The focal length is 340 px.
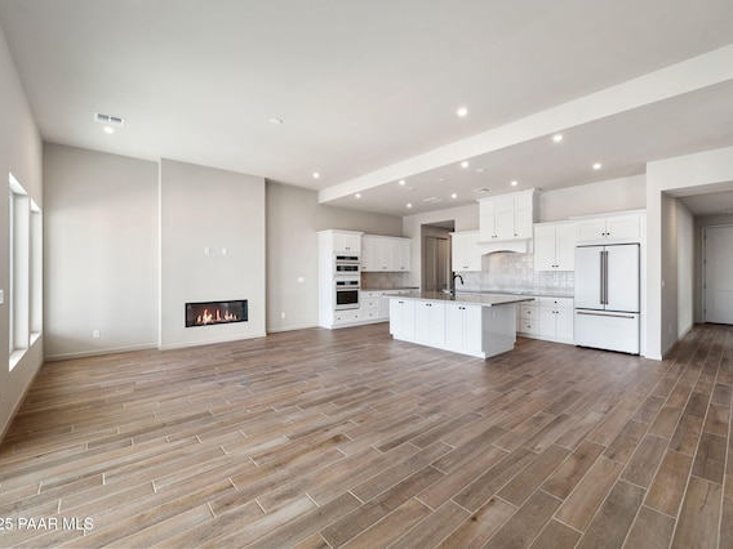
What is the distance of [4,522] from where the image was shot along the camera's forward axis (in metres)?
1.86

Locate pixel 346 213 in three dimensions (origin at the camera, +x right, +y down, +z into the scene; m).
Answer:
(-0.50, -1.59, 8.74)

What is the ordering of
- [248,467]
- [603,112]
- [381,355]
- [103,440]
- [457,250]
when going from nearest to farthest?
[248,467] → [103,440] → [603,112] → [381,355] → [457,250]

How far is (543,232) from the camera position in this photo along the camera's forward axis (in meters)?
6.35

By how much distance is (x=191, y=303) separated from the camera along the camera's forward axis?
606 cm

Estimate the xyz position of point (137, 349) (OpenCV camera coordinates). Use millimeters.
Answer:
(-3797, 1257, 5746)

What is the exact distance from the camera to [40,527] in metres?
1.81

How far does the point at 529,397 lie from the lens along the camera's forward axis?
11.3 feet

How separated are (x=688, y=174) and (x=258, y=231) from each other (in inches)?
274

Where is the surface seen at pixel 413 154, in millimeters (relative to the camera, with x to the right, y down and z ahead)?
(772, -1942, 5389)

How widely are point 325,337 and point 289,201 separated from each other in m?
3.16

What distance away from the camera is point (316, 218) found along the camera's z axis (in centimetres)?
814

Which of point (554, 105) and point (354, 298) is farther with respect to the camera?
point (354, 298)

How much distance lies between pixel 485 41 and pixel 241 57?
2083 mm

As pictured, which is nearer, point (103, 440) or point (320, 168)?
point (103, 440)

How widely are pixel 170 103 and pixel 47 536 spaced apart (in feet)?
12.8

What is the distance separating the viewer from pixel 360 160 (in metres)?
5.73

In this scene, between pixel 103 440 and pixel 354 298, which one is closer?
pixel 103 440

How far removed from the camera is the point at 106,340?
18.1ft

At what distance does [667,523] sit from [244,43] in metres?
4.28

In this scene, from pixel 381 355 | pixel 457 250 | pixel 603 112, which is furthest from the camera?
pixel 457 250

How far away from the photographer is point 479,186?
6.28 m

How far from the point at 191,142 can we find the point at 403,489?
5205 millimetres
